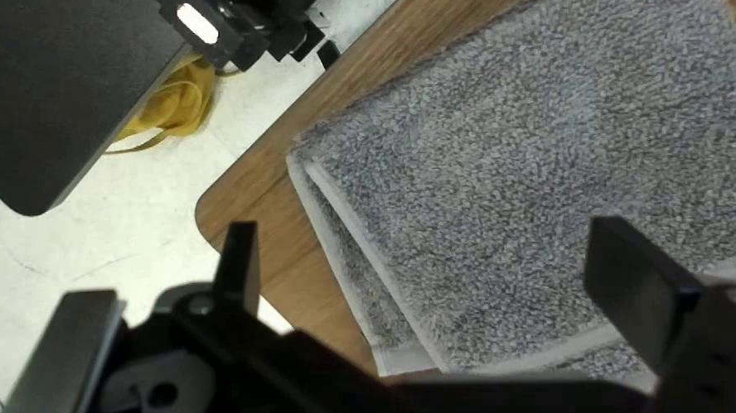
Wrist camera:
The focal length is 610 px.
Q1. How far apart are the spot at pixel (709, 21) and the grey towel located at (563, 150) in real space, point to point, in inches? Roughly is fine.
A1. 3 inches

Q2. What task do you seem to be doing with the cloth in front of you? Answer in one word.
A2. Folding

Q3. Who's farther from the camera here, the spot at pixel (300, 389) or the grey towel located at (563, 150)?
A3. the grey towel located at (563, 150)

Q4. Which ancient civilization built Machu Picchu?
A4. The Inca

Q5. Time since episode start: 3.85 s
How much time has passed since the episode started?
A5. 3.85 s

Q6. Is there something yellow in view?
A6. Yes, a yellow item is visible near the dark panel.

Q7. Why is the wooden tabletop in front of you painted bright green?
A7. It isn't bright green; the wooden tabletop is brown.

